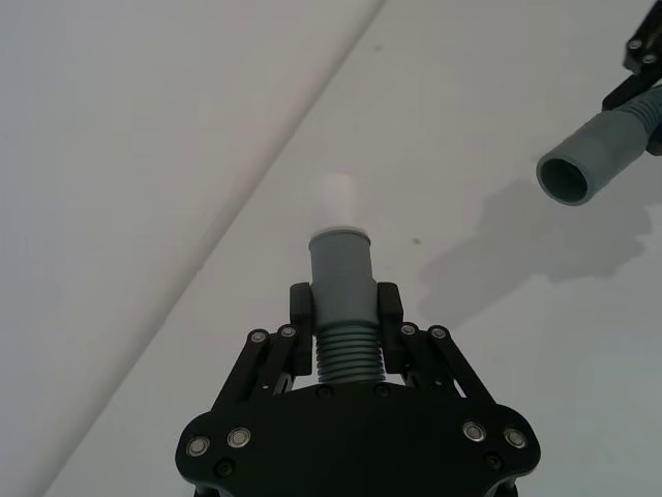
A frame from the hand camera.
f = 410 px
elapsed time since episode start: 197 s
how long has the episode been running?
It's been running for 197 s.
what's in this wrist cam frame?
A black gripper holds a grey tube with a ribbed section against a plain pale surface, with a similar open-ended tube and part of another black mechanism at the upper right.
Estimate the distance that separates point 609,238 and the short hose near 341,312. I need it in millimetres. Reply in plain English.
Approximately 217 millimeters.
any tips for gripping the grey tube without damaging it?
Grip the smooth part, don't squeeze hard.
